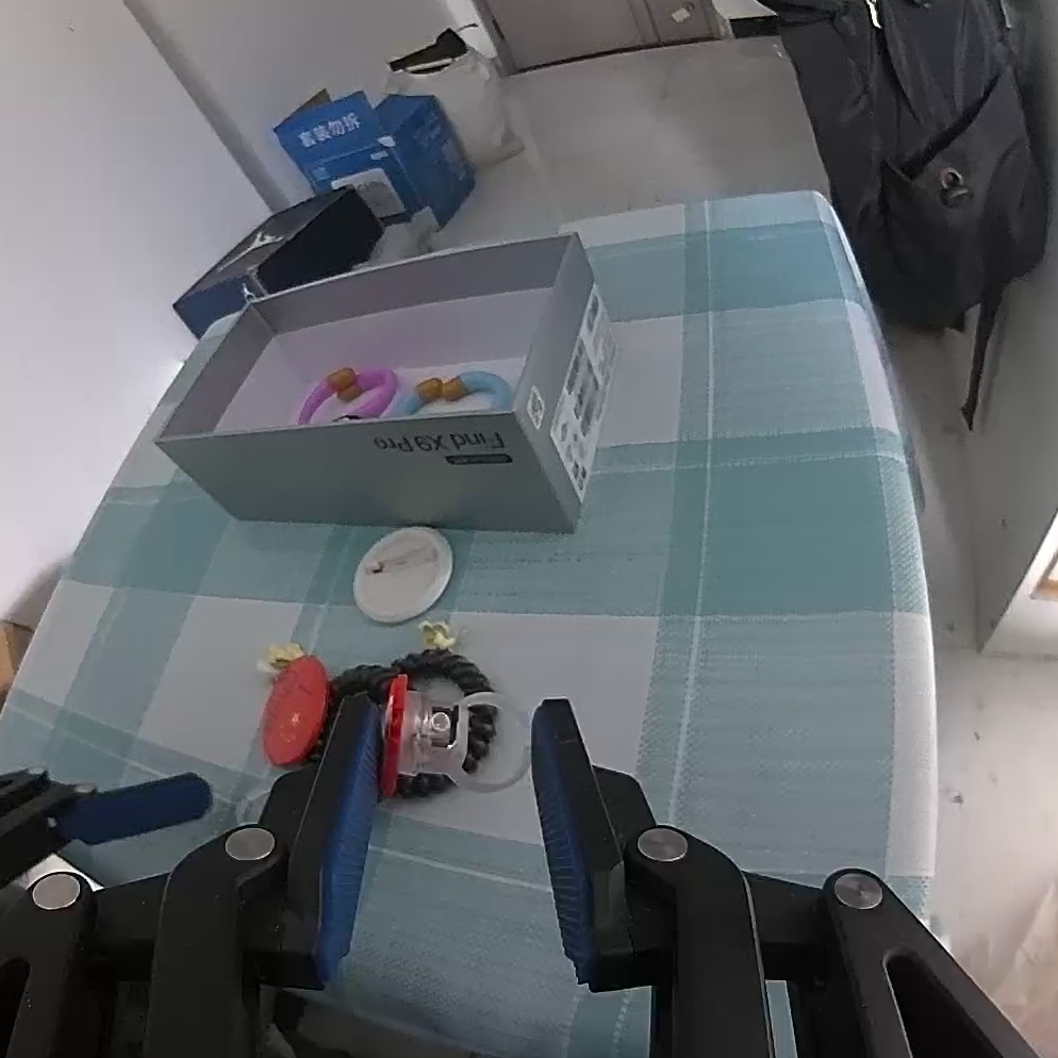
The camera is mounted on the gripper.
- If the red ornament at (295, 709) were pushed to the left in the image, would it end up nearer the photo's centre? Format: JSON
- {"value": "no"}
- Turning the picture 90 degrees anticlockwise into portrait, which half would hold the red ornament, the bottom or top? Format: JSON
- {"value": "bottom"}
